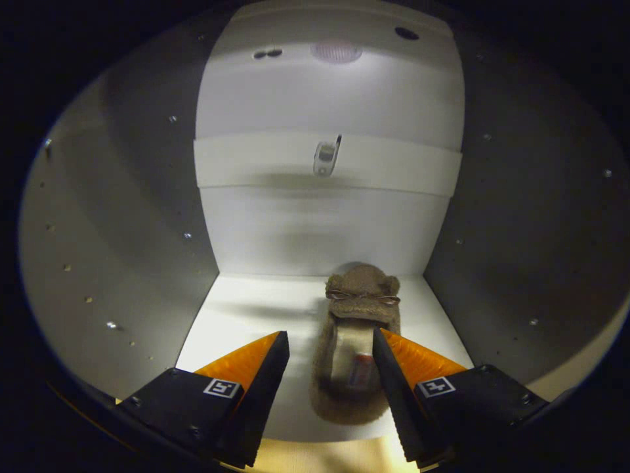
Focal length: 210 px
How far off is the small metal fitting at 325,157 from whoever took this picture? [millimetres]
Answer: 229 millimetres
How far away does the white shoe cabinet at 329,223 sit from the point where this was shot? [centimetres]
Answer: 27.5 centimetres
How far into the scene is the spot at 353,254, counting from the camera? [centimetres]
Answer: 30.3 centimetres
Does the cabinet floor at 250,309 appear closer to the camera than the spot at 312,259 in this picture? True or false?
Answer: True
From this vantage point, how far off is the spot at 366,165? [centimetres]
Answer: 23.1 centimetres
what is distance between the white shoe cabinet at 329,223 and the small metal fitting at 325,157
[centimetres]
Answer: 9.5 centimetres
